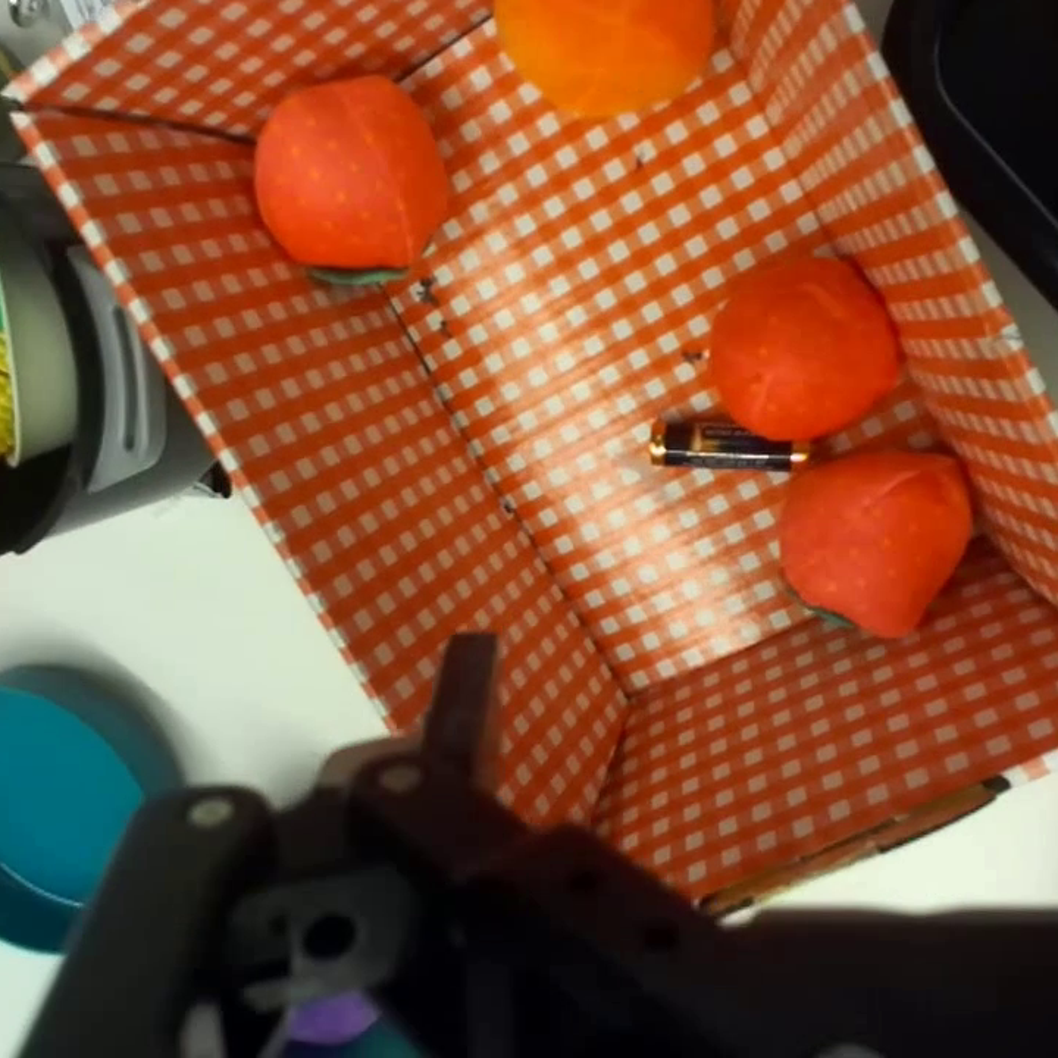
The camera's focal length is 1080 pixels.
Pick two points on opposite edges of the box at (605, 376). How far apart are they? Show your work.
True size ≈ 18.1 cm
Opposite edges: (271, 544), (953, 202)
Apparent size = √((953 - 271)² + (544 - 202)²) = 763 px
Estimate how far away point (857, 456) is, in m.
0.311
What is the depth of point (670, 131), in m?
0.321
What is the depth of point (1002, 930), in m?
0.095
